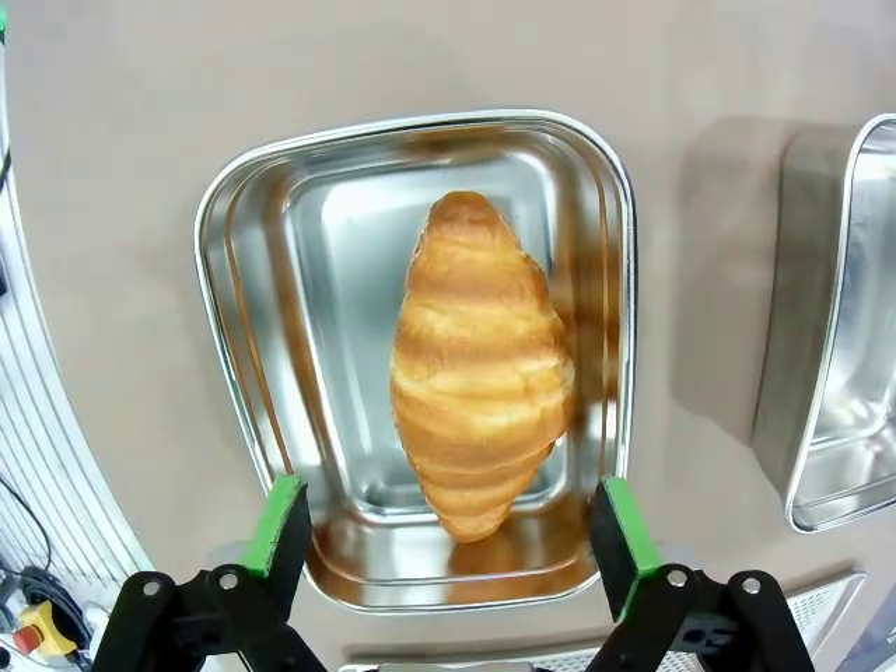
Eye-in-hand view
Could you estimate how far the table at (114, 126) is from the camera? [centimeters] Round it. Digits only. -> 17
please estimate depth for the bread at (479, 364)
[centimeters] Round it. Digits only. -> 16
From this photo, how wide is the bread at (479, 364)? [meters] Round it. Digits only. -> 0.07
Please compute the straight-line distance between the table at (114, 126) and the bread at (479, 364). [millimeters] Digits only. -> 187
